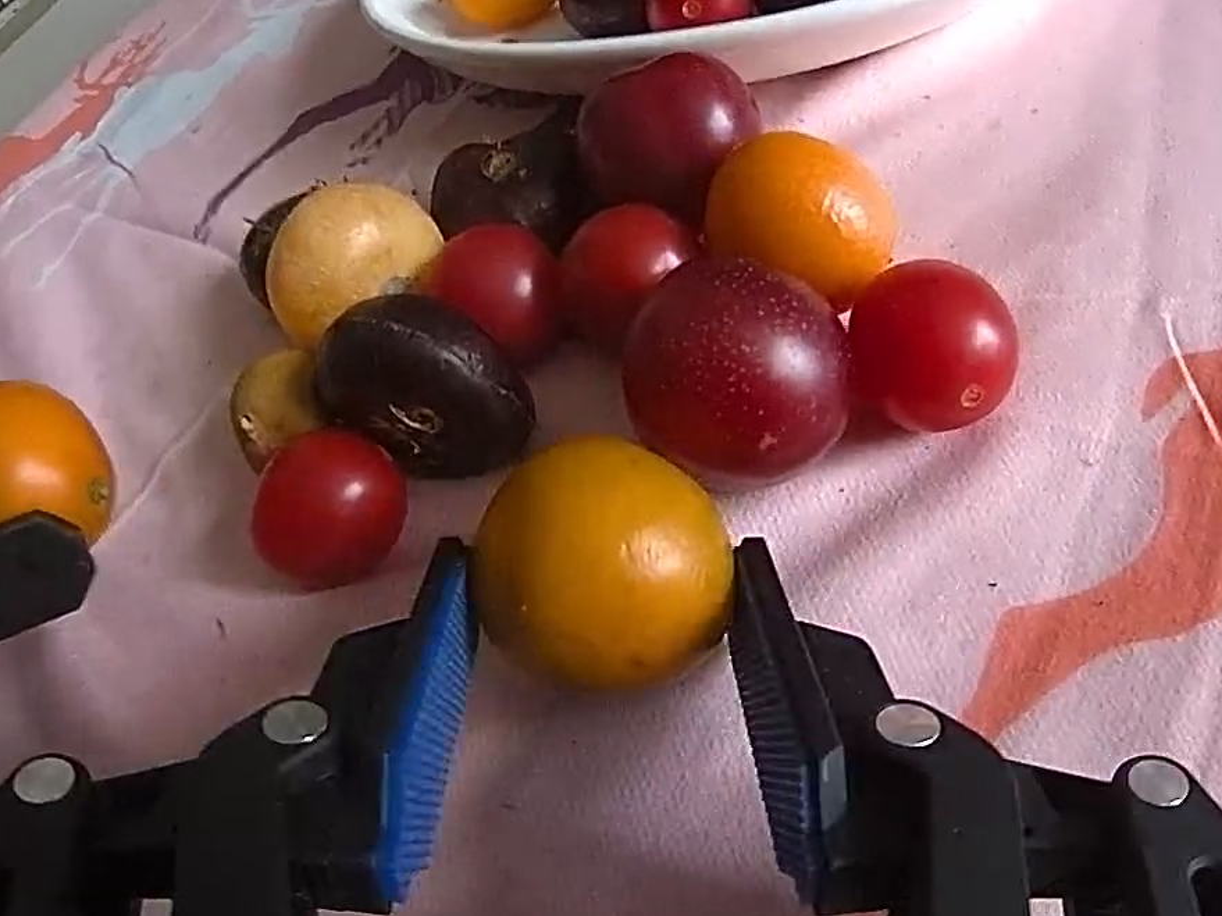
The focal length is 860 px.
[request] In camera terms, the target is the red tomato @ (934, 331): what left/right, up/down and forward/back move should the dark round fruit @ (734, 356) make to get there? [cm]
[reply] right by 3.3 cm; up by 0.4 cm; forward by 0.4 cm
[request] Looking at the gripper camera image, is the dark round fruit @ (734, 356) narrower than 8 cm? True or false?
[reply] true
